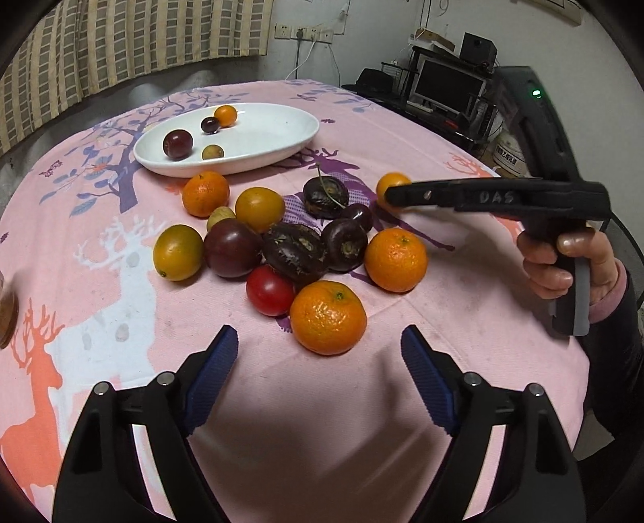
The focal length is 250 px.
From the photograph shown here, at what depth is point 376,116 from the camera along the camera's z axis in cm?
44.4

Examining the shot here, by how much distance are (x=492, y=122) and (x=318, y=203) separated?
1372mm

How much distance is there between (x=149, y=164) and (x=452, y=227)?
32.5 centimetres

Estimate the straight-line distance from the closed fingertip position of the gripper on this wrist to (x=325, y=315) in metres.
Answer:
0.012

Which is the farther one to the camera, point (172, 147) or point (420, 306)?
point (172, 147)

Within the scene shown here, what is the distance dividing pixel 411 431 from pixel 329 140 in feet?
1.177

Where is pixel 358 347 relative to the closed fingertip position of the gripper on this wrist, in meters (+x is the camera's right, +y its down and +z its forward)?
(0.024, 0.015, 0.013)

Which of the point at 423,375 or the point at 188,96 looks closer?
the point at 423,375

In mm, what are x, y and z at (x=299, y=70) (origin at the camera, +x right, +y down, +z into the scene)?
(-97, -994, 981)

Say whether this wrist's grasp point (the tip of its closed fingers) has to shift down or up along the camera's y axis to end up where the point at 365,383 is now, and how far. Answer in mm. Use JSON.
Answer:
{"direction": "down", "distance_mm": 33}

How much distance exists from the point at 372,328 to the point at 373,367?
0.027 metres

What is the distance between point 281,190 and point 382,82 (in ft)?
4.062

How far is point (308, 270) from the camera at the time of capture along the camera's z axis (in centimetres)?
13.6

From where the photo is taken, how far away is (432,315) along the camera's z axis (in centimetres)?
16.3

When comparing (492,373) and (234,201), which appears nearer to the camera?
(492,373)

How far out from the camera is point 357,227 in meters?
0.174

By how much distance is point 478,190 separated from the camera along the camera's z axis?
0.115 m

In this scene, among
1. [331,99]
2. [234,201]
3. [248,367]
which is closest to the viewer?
[248,367]

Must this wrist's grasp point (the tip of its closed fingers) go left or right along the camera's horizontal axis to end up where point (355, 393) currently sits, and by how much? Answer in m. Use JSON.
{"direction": "right", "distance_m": 0.021}

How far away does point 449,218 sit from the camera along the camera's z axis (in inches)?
9.70

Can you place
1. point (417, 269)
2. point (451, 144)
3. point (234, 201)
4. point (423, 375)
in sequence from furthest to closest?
point (451, 144) > point (234, 201) > point (417, 269) > point (423, 375)

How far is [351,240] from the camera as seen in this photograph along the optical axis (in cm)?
17.1

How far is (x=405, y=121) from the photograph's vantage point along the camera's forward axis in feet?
1.484

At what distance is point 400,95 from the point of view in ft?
3.545

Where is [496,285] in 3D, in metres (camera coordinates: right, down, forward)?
(0.168, 0.019, 0.189)

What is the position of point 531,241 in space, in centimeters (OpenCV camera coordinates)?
(16.0, -1.7, 13.5)

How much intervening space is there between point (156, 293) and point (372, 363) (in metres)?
0.152
